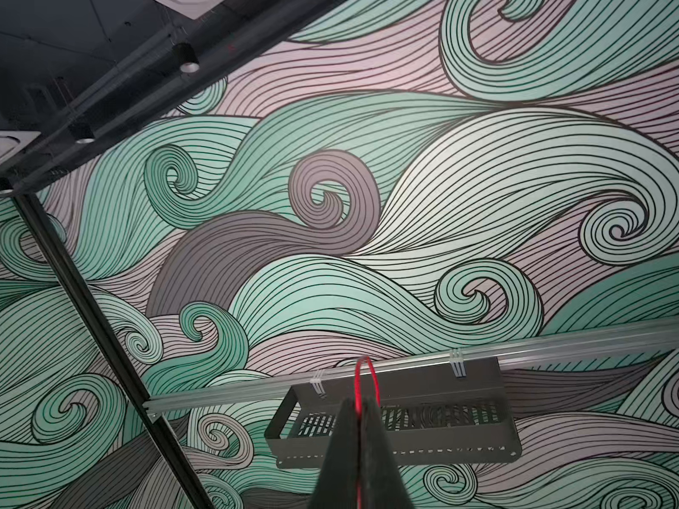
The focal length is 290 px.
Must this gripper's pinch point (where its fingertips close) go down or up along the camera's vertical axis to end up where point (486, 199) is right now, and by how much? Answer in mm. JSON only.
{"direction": "up", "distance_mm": 129}

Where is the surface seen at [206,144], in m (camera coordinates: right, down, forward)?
(-0.244, -0.190, 0.539)

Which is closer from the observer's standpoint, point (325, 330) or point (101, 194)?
point (325, 330)

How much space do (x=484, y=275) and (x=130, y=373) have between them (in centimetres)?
87.2

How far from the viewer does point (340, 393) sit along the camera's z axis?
572 millimetres

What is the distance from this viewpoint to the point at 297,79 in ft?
1.51

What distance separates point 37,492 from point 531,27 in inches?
44.83

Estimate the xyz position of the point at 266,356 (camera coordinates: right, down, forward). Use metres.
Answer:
(-0.158, 0.209, 0.642)

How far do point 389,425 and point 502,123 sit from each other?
472 mm

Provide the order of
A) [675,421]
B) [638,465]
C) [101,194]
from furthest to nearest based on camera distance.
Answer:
1. [101,194]
2. [638,465]
3. [675,421]

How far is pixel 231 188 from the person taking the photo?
549 millimetres

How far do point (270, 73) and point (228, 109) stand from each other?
97 millimetres

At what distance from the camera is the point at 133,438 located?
77.1cm

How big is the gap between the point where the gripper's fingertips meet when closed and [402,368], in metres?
0.46

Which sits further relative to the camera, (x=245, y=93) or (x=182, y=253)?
(x=182, y=253)

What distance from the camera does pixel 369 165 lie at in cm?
46.5

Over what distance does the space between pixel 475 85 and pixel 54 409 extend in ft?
3.29

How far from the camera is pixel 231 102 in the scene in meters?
0.50

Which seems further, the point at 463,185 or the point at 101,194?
the point at 101,194

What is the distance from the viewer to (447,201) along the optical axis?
44.7 cm

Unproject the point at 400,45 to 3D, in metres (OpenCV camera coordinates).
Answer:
(0.088, -0.278, 0.402)

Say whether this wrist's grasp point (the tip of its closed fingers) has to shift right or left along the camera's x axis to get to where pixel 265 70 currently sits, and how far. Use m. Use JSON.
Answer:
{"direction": "left", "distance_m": 0.125}

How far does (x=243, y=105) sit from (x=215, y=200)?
17.4cm

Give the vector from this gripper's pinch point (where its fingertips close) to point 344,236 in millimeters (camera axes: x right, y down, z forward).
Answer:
(6, -81, 419)

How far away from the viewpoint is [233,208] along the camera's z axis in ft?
1.84

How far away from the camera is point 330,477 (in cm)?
6.4

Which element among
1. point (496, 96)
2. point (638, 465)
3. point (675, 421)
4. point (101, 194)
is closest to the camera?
point (496, 96)
